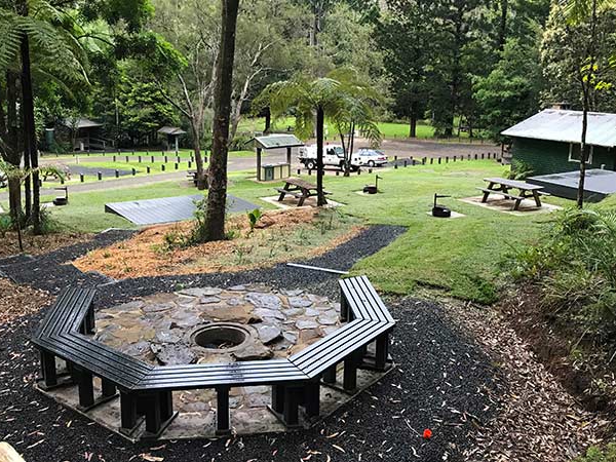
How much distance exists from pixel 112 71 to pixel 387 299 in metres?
11.1

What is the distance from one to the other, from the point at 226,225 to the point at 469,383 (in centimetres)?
836

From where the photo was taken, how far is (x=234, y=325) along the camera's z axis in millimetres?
5925

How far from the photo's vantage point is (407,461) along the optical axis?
12.7 feet

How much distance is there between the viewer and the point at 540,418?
4.46 meters

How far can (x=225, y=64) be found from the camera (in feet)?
32.8

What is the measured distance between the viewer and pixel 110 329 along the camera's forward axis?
6.00 meters

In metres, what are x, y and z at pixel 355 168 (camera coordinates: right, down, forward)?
(2.53, -3.28, 30.63)

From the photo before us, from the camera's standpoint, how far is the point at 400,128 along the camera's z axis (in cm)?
5765

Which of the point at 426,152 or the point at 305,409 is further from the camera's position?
the point at 426,152

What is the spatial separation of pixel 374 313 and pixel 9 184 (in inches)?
472

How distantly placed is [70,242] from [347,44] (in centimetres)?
3740

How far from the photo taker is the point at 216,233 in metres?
10.7

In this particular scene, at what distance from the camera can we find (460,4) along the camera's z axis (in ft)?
150

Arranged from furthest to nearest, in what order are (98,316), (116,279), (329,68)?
1. (329,68)
2. (116,279)
3. (98,316)

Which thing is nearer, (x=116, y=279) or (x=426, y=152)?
(x=116, y=279)

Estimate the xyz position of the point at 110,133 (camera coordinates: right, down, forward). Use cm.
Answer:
(-1537, -755, 4551)

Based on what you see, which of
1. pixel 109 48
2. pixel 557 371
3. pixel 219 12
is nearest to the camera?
pixel 557 371

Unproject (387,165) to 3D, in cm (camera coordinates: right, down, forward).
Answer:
(466, -381, 3392)

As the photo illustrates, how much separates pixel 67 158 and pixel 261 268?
35.1 m

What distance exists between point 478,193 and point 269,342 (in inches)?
577

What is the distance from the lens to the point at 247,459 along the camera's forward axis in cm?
389

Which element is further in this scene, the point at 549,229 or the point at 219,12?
the point at 219,12
